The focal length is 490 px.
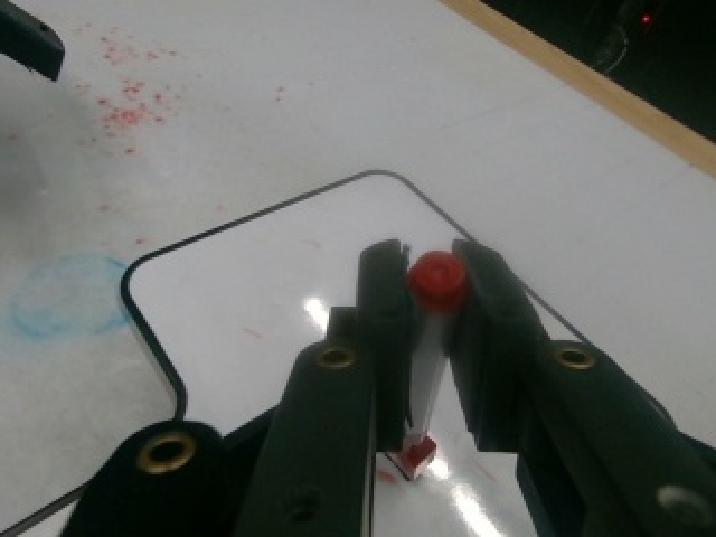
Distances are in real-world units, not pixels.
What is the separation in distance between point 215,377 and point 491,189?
19.5 centimetres

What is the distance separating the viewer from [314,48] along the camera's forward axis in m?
0.377

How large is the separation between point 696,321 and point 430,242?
148 mm

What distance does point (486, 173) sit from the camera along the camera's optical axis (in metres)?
0.304

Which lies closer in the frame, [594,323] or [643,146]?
[594,323]

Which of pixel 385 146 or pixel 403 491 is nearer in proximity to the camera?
pixel 403 491

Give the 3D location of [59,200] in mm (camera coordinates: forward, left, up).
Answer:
(242, 143, 33)

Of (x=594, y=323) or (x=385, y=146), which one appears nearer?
(x=594, y=323)

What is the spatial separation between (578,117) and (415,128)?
0.143 meters

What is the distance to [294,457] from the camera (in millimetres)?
55

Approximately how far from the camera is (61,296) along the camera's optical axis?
0.207m

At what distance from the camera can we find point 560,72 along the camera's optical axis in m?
0.449

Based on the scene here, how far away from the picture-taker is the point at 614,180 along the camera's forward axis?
0.320 m

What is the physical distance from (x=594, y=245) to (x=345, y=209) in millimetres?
145

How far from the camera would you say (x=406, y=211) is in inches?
10.47

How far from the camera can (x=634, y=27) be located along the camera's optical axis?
1.594 meters

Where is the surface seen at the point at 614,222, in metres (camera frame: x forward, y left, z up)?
(0.290, -0.158, 0.028)

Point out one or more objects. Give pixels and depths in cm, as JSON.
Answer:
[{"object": "white red-capped marker", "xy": [428, 361], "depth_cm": 9.9}]
